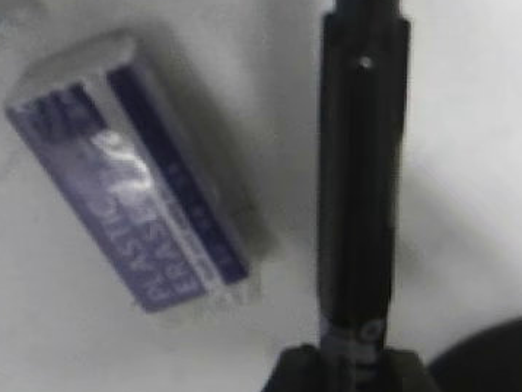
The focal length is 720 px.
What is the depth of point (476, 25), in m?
0.114
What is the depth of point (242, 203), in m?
0.127
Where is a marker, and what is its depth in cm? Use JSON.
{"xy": [366, 32], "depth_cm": 7.9}
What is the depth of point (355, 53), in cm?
8.0
